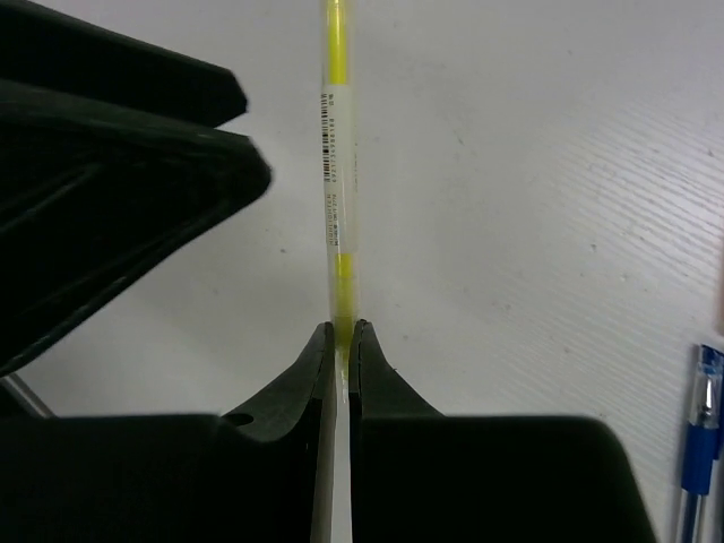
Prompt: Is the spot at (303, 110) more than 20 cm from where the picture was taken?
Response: Yes

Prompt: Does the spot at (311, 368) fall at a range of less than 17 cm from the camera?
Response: Yes

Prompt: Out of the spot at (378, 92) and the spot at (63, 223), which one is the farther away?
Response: The spot at (378, 92)

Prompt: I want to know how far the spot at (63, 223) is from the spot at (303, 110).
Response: 20.4 cm

